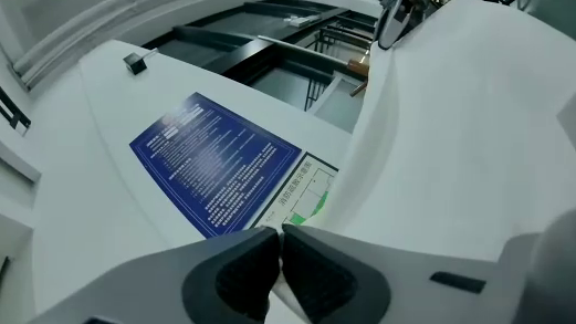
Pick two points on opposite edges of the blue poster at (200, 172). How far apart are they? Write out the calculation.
Actual span: about 29.5 cm
Opposite edges: (172, 201), (250, 122)
Apparent span = sqrt((250 - 172)^2 + (201 - 122)^2) = 111 px
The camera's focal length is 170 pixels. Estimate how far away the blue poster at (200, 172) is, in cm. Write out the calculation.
Distance = focal length * actual span / apparent span = 170 * 29.5 / 111 = 45.2 cm
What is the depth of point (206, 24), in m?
2.55
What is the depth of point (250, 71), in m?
1.33
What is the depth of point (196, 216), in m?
0.33
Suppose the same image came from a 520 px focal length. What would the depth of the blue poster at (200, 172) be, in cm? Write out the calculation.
Distance = focal length * actual span / apparent span = 520 * 29.5 / 111 = 138.2 cm
